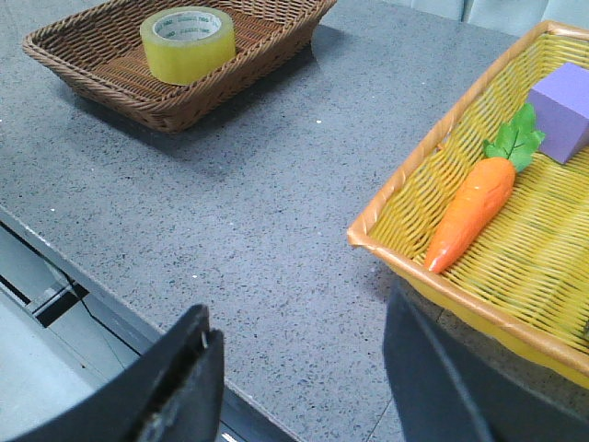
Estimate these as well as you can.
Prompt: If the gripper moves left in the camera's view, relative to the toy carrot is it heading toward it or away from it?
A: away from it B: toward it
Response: A

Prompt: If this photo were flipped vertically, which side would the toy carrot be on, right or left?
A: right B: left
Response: A

